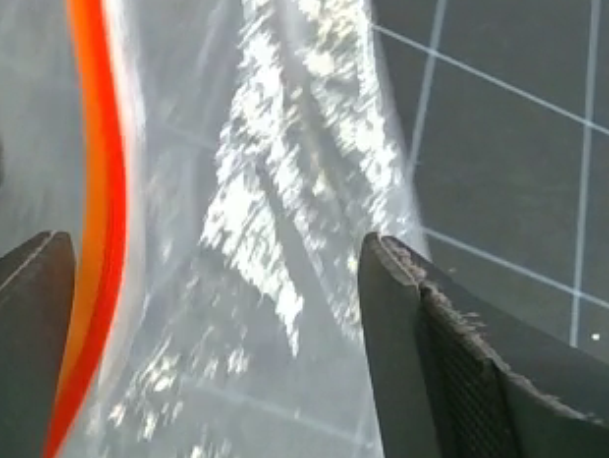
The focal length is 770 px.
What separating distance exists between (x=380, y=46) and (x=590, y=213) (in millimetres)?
148

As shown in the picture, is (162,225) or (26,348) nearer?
(26,348)

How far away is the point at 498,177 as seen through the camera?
0.423 meters

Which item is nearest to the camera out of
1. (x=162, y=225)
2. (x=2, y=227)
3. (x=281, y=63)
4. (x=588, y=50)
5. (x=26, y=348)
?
(x=26, y=348)

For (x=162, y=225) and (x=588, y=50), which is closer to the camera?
(x=162, y=225)

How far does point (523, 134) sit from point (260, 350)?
203 millimetres

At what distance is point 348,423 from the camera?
0.345 m

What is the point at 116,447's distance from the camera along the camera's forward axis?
11.96 inches

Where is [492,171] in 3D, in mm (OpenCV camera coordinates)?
(99, -31, 422)

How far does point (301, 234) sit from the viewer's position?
359 mm

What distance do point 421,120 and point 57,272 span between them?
309 mm

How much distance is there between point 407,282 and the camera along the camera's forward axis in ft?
0.375

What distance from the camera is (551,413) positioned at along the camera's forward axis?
67 millimetres

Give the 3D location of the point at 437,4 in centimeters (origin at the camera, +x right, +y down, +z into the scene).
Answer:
(7.6, -13.1, 44.8)

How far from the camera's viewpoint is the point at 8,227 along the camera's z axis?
30.9cm

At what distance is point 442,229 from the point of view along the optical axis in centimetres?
39.8

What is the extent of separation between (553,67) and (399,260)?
1.242ft

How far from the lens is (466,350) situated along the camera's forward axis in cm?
8.9

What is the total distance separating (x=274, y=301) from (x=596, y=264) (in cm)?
18.8

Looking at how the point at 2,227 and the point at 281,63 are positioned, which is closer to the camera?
the point at 2,227

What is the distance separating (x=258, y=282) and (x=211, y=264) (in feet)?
0.075

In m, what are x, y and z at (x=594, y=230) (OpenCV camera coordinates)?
(0.156, 0.000, 0.437)

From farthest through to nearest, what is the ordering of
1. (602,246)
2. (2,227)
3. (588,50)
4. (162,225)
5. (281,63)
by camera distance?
(588,50), (602,246), (281,63), (162,225), (2,227)
